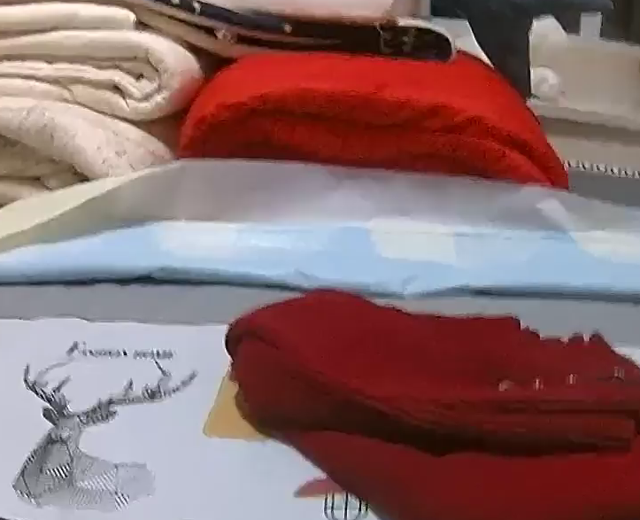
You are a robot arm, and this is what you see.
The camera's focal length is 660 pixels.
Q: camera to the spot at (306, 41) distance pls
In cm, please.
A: 101.0 centimetres
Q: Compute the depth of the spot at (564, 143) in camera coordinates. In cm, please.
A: 141.0 centimetres
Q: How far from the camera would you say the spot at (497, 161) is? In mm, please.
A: 923 millimetres
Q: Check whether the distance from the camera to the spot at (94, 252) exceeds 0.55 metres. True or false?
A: true
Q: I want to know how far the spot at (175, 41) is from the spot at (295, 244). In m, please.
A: 0.422 metres
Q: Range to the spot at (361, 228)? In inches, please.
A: 36.6 inches
